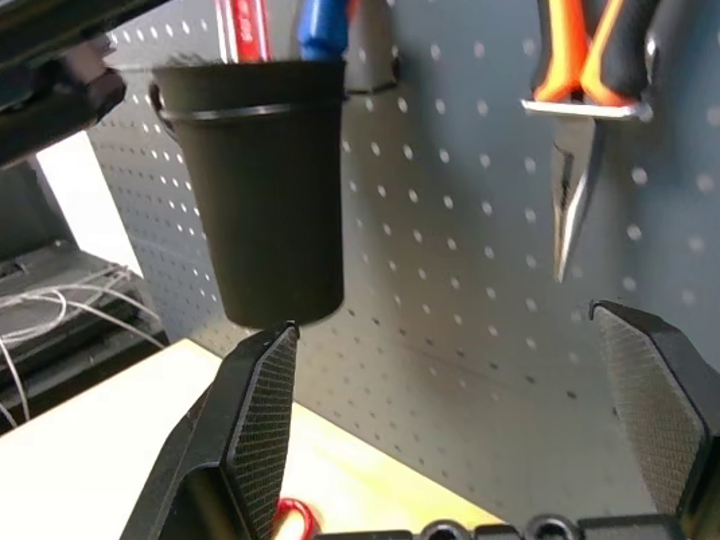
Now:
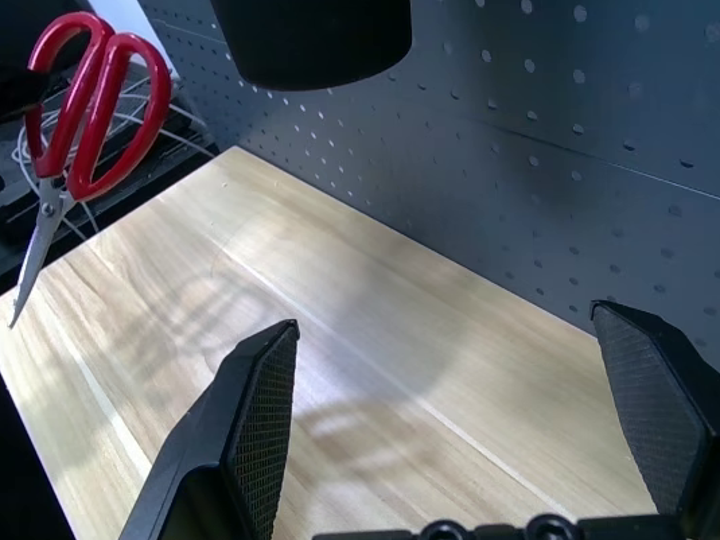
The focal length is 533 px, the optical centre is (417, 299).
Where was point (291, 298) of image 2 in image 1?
hidden
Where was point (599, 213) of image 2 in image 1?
[515, 427]
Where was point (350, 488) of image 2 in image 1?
out of view
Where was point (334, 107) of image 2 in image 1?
hidden
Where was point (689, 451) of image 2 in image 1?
on the gripper
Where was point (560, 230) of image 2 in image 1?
[485, 439]
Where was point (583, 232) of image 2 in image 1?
[503, 441]
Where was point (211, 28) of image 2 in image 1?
[190, 251]
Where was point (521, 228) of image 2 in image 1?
[452, 435]
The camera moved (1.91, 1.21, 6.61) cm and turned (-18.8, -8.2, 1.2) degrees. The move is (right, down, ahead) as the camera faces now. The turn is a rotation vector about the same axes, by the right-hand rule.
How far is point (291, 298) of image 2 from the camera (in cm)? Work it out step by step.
Same point in image 1: hidden, so can't triangulate
Depth by eye ~ 40.4 cm
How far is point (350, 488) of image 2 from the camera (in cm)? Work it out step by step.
Same point in image 1: out of view, so can't triangulate
Depth by eye ~ 29.1 cm
